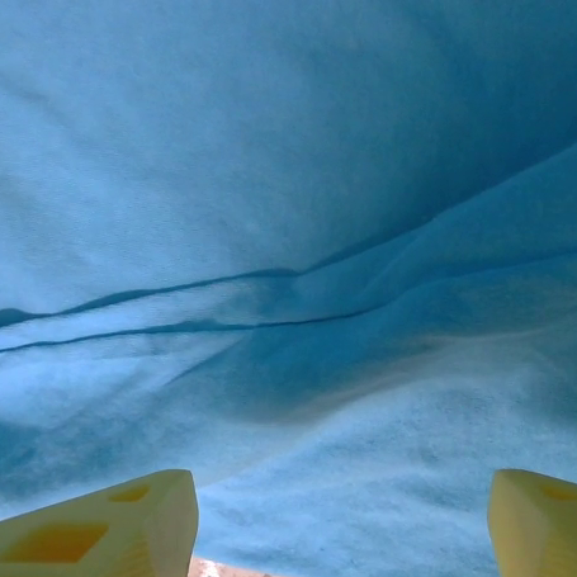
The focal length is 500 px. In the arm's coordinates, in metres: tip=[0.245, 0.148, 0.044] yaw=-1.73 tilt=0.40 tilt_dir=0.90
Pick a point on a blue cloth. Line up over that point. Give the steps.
Blue cloth: at (341, 259)
Spot straight below the gripper: (388, 411)
Error right in the image ≈ -0.011 m
Error up in the image ≈ 0.038 m
Image right, in the arm's axes = (cos(yaw), sin(yaw)) = (cos(-1.73), sin(-1.73)) = (-0.159, -0.987)
Image up, in the arm's axes = (-sin(yaw), cos(yaw)) = (0.987, -0.159)
Move = error right · image right + error up · image up = -0.011 · (-0.159, -0.987) + 0.038 · (0.987, -0.159) = (0.039, 0.005) m
Target = tip + move = (0.245, 0.148) + (0.039, 0.005) = (0.284, 0.153) m
Distance to move = √(0.039² + 0.005²) = 0.039 m
Lined up to begin with (within 0.02 m)? 0.039 ≥ 0.02, so no
